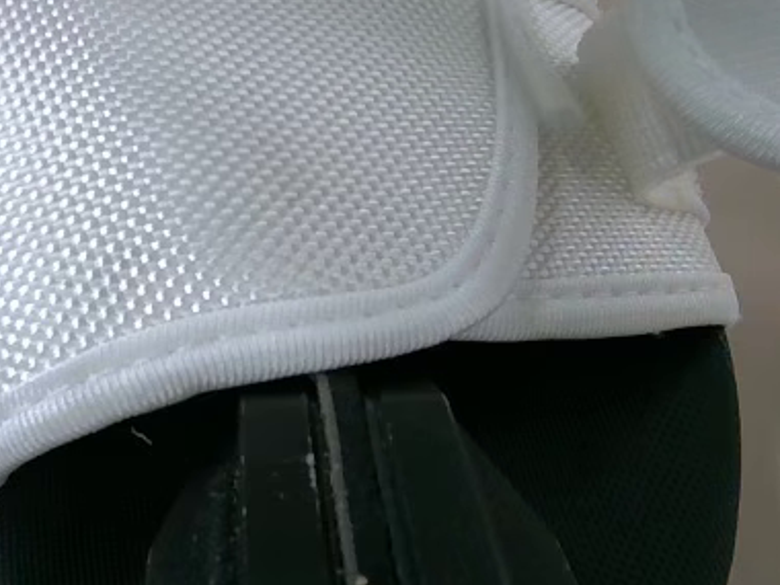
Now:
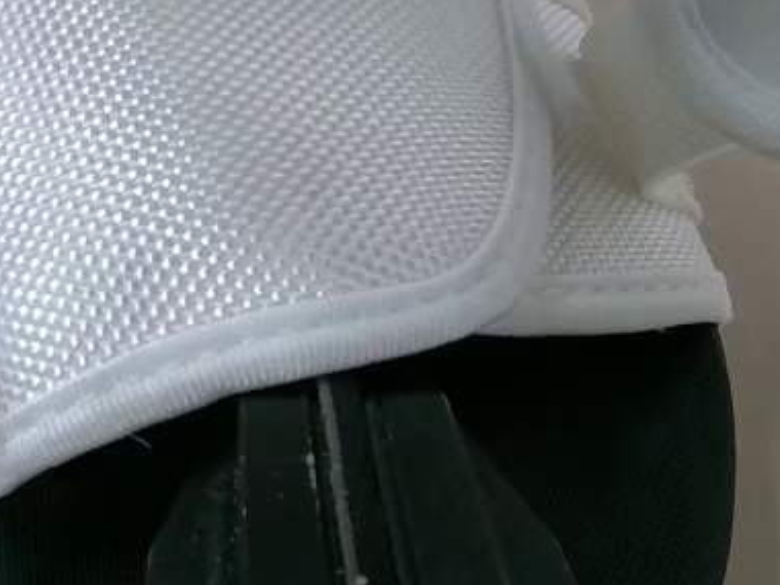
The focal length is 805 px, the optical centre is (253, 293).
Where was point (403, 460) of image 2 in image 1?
on the gripper
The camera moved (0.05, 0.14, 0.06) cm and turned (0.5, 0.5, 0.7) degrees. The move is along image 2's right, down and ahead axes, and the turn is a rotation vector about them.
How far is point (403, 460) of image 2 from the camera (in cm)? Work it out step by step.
Same point in image 1: it moves with the camera, so can't triangulate
Depth ≈ 6.7 cm
